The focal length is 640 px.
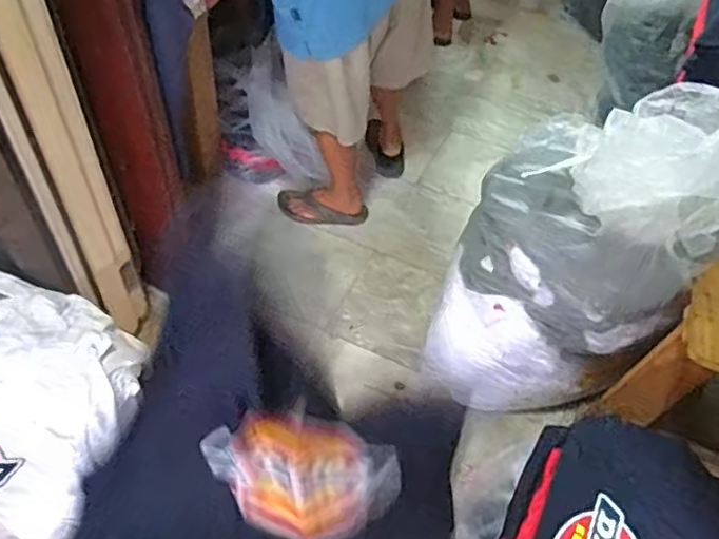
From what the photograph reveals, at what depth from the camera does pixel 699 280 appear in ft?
3.514

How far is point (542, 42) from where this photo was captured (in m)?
2.400

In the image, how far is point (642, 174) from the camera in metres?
0.980

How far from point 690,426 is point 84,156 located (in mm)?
1295

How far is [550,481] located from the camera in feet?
3.354

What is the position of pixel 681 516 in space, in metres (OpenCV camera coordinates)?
(0.501, 0.384, 0.977)

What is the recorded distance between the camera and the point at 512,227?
4.127 feet

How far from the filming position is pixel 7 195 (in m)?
1.171

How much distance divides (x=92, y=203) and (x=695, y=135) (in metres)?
1.040

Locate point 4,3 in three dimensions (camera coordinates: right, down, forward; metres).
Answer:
(-0.506, -0.379, 0.933)

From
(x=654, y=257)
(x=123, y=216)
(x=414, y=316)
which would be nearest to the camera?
(x=654, y=257)

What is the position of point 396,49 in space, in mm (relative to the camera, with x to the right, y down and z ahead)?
(87, -504, 1476)

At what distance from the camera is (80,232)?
1223 millimetres

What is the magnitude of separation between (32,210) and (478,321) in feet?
2.864

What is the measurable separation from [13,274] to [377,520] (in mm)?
921

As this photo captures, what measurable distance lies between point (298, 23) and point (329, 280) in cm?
65.5

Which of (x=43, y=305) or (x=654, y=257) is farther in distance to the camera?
(x=43, y=305)

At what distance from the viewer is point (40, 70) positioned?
40.56 inches

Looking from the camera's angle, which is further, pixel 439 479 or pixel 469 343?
pixel 469 343

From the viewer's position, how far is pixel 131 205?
4.195ft

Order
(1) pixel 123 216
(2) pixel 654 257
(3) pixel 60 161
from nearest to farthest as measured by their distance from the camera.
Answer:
(2) pixel 654 257 → (3) pixel 60 161 → (1) pixel 123 216

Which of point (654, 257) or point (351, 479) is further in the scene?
point (654, 257)

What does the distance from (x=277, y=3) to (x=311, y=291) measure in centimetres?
71.6
